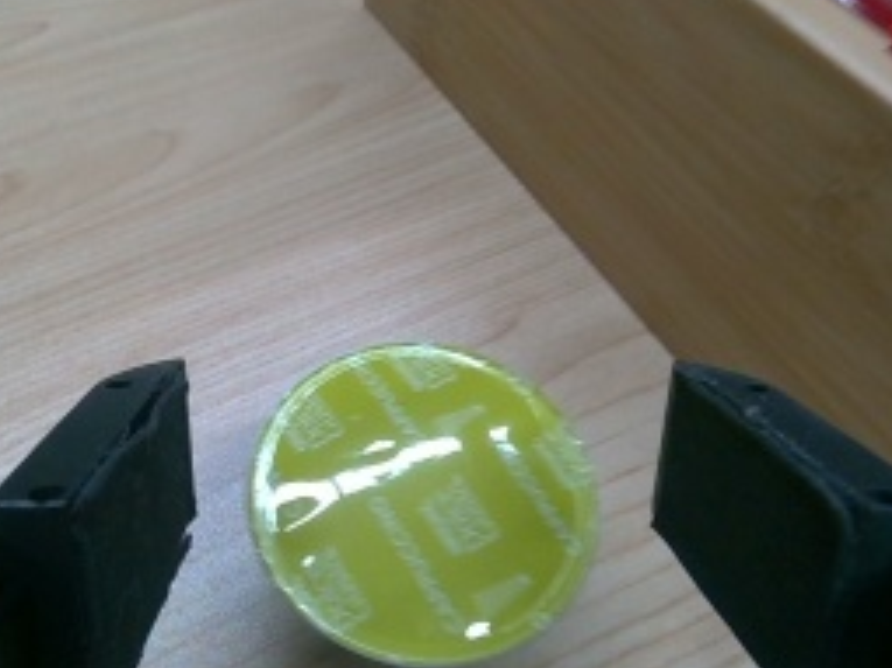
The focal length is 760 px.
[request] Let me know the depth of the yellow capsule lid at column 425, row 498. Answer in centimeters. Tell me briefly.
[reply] 11.4 centimetres, roughly.
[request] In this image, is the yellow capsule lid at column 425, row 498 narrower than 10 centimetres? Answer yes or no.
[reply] Yes
